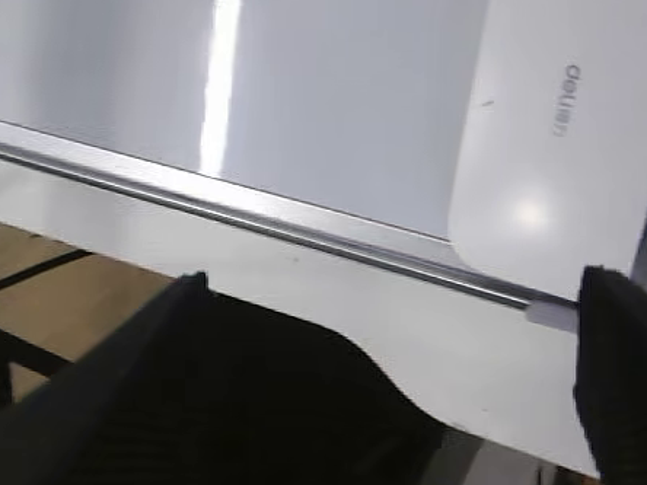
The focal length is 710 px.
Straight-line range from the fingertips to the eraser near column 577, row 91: 12.7 cm.
